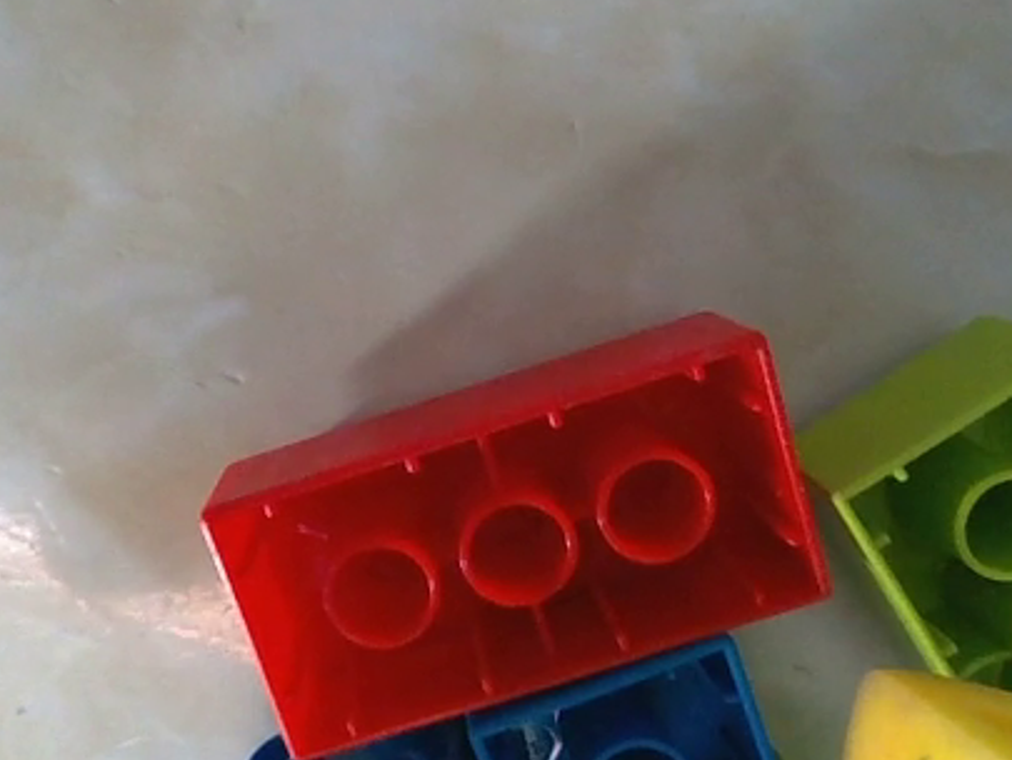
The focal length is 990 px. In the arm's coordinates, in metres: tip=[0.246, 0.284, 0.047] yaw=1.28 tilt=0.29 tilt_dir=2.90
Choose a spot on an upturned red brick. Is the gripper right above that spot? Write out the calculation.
Upturned red brick: at (520, 528)
Going straight down, the gripper lands at: (402, 637)
Error right in the picture ≈ 0.013 m
Error up in the picture ≈ 0.012 m
Picture right, in the arm's axes = (cos(yaw), sin(yaw)) = (cos(1.28), sin(1.28)) = (0.287, 0.958)
Picture up, in the arm's axes = (-sin(yaw), cos(yaw)) = (-0.958, 0.287)
Move = error right · picture right + error up · picture up = 0.013 · (0.287, 0.958) + 0.012 · (-0.958, 0.287) = (-0.008, 0.016) m
New position = tip + move = (0.246, 0.284) + (-0.008, 0.016) = (0.238, 0.300) m
Length of the move = √((-0.008)² + 0.016²) = 0.018 m
Lined up (within 0.02 m)? 0.018 < 0.02, so yes
